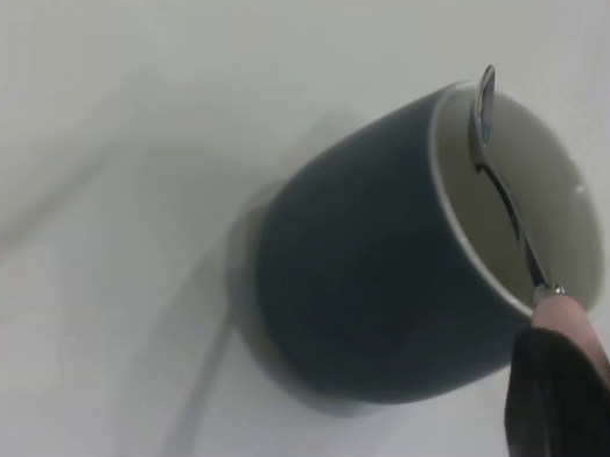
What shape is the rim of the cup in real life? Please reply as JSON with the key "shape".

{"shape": "round"}

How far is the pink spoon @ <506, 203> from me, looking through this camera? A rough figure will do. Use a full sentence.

Relative to the camera, the pink spoon @ <506, 203> sits at a depth of 24cm.

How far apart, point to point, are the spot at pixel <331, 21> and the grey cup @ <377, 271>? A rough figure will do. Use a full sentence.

The estimated distance from the grey cup @ <377, 271> to the spot at pixel <331, 21> is 18cm.

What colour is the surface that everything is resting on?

White or pale grey

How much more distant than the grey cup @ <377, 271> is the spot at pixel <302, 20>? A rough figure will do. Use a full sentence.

The depth offset of the spot at pixel <302, 20> relative to the grey cup @ <377, 271> is 13cm.

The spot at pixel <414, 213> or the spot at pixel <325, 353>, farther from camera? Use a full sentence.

Between the spot at pixel <414, 213> and the spot at pixel <325, 353>, the greater distance from the camera belongs to the spot at pixel <325, 353>.

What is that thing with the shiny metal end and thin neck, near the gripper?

A spoon

